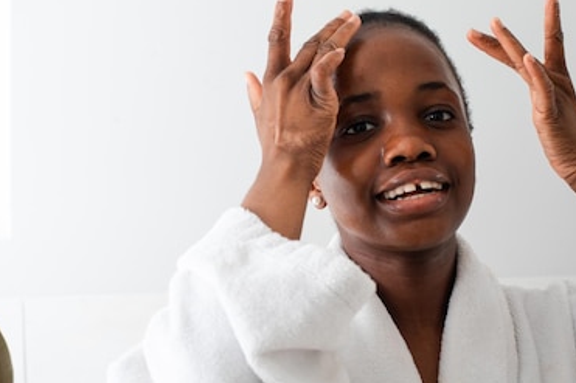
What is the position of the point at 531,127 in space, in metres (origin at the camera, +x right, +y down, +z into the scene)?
(0.42, -0.11, 1.83)

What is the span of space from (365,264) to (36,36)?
38.9 inches

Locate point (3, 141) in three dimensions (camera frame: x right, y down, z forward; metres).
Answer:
(-0.51, -0.09, 1.92)

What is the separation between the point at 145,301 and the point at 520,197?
0.67 metres

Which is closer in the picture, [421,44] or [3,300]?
[421,44]

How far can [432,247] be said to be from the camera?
101 centimetres

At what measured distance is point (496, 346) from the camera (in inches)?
40.6

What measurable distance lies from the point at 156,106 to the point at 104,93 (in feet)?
0.30

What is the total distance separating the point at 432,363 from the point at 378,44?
0.32 metres

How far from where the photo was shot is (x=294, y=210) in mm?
931

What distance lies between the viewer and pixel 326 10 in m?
1.83

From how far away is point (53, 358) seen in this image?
1853 millimetres

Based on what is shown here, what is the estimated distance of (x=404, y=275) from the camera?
1.04 metres

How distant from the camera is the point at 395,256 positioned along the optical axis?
1.03 meters

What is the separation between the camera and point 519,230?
6.04 feet

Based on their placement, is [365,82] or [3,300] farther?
[3,300]

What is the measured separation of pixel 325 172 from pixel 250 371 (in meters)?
0.25

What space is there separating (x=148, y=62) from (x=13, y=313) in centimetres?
49

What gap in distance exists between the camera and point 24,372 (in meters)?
1.85

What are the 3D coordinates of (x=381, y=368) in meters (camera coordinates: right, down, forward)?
(0.09, 0.17, 1.00)
